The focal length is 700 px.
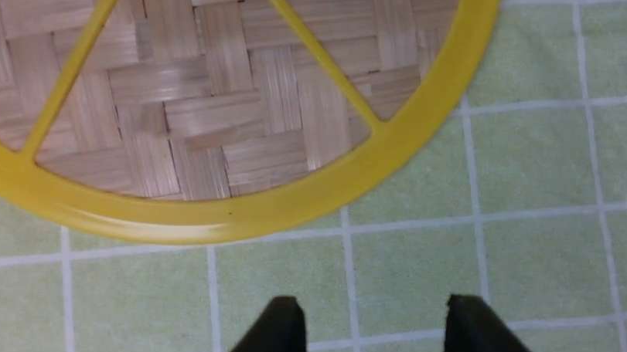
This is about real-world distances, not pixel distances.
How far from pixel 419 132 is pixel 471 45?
0.035 metres

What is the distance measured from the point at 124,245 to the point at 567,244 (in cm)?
15.1

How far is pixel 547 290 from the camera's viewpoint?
240 millimetres

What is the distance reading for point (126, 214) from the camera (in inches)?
8.79

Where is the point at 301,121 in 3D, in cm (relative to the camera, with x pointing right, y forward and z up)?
(-0.4, 22.9, 1.8)

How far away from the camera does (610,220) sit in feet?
0.798

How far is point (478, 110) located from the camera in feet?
0.799

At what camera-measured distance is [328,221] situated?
0.779ft

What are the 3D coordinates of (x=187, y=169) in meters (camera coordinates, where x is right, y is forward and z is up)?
(-0.040, 0.225, 0.002)

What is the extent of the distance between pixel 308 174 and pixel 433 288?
59 mm

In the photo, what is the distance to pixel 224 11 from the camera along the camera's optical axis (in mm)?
230

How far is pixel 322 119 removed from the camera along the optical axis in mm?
230

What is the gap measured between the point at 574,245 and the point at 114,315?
157 millimetres

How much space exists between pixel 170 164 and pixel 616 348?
0.165 metres

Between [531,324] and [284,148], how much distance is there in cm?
10.5

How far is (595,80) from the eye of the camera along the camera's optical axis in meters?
0.248

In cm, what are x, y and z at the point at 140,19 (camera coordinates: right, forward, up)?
(-5.5, 22.8, 5.0)

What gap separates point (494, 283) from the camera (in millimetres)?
239
